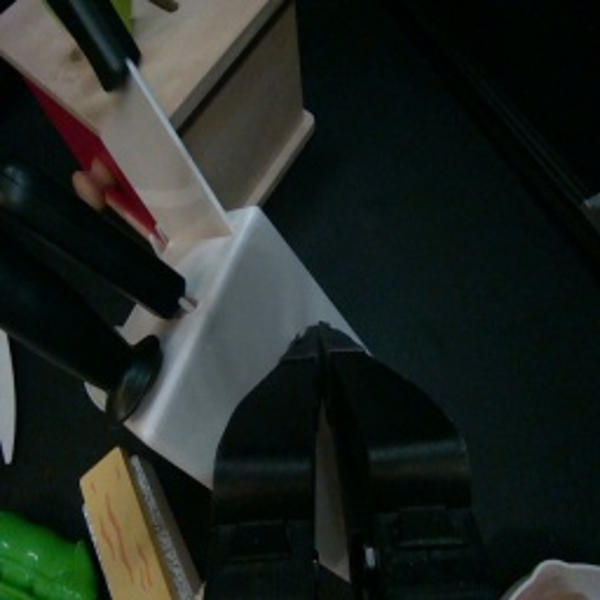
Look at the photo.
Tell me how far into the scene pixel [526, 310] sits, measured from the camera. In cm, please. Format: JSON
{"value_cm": 22.0}
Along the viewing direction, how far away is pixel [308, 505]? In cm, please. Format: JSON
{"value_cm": 7.1}
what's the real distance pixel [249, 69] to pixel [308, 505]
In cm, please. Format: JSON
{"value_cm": 18.0}
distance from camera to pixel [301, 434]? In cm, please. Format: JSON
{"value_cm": 8.0}
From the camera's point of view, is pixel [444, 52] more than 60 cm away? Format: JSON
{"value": false}
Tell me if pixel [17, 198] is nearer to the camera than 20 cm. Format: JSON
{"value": true}
